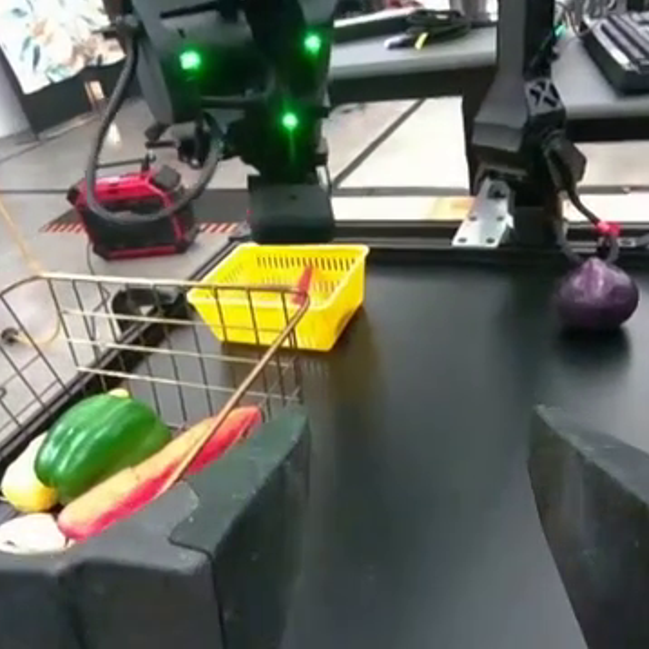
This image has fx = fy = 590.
### If you widened the canvas to add room next to the round purple onion on the side away from the green pepper at [111, 432], which edge would you extend, left or right?
Right

### A tight bounding box around the green pepper at [111, 432] must grow to also include the round purple onion. Which side edge has to be pushed outward, the left or right one?
Right

